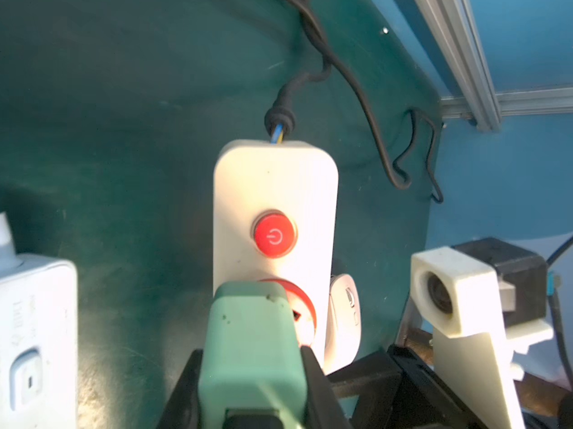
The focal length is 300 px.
the red power button seen at (275, 230) broader than 1 in
Yes or no?
=> No
Tell me the distance from the viewpoint to the red power button seen at (275, 230). Round it.
=> Close to 4 in.
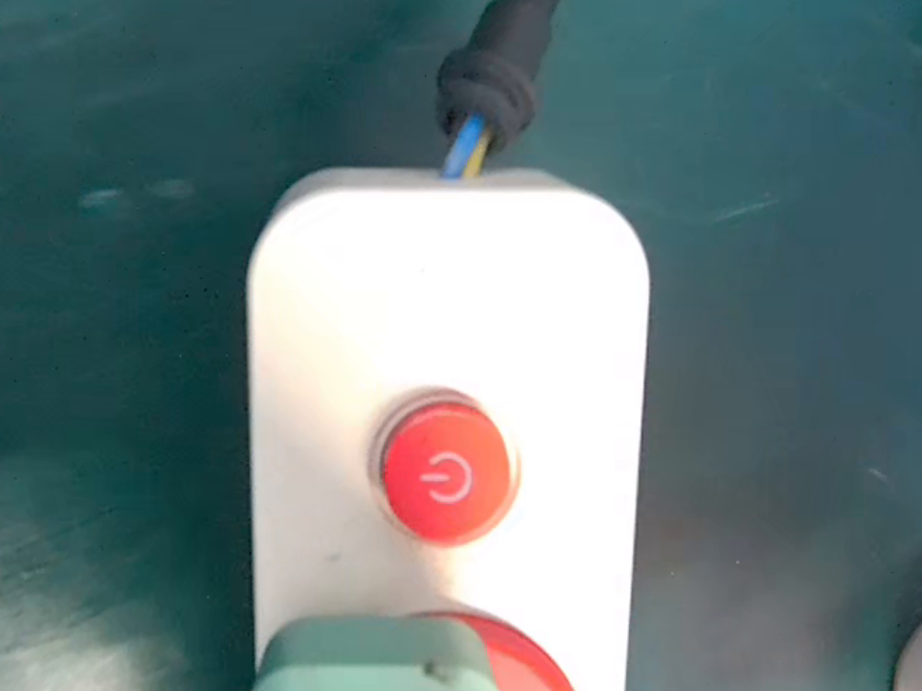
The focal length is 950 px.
Tell me the distance from the viewpoint to the red power button seen at (449, 455). Round it.
=> Close to 4 in.
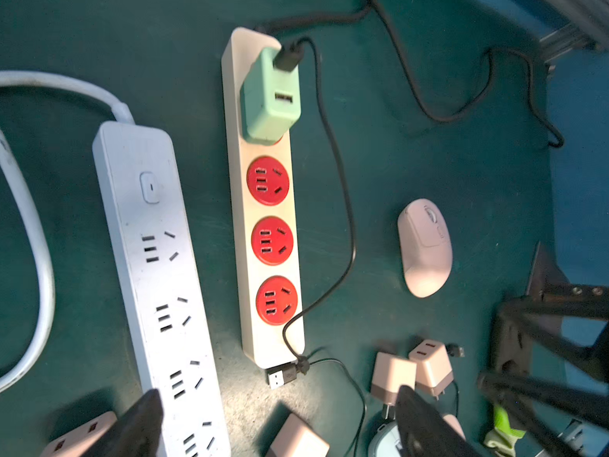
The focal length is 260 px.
Tell me the distance from the viewpoint to the green charger seen at (269, 91). Round it.
=> Close to 6 in.
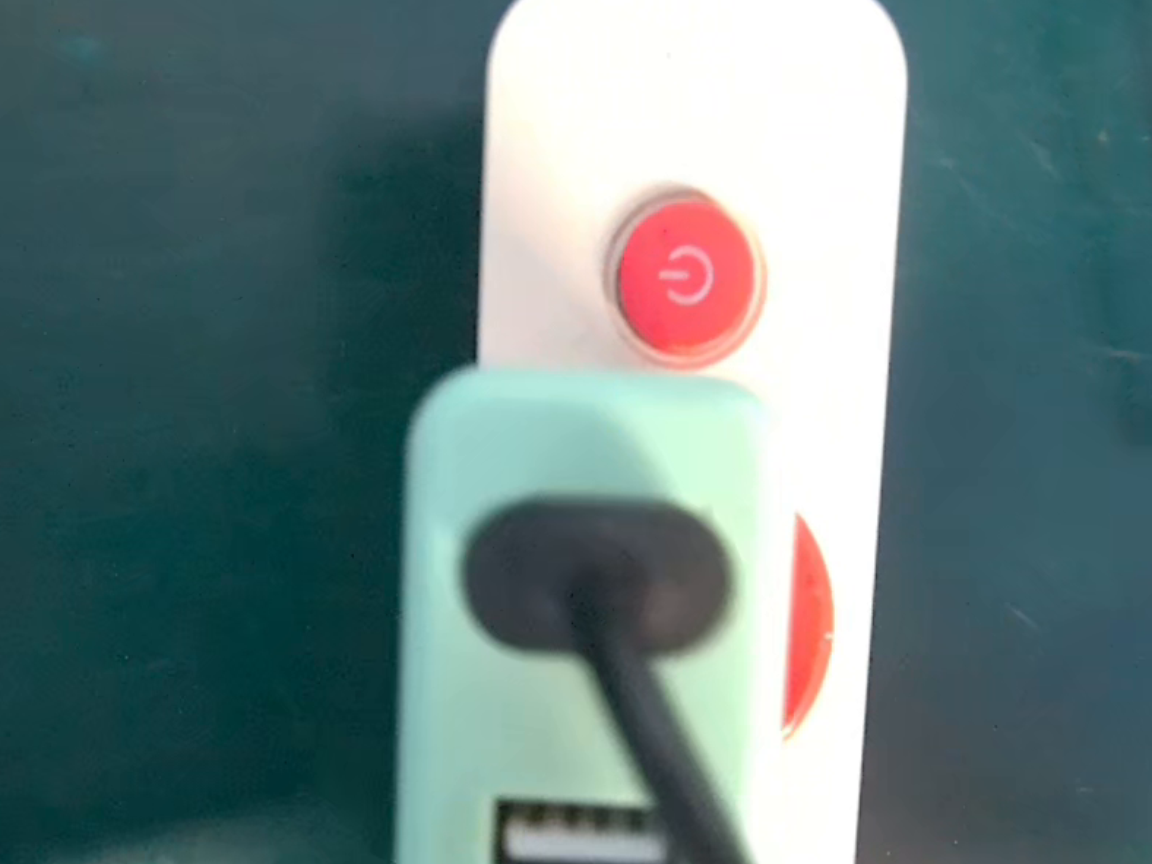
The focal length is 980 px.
Tell me the distance from the viewpoint to the red button seen at (687, 262). Round it.
=> Close to 4 in.
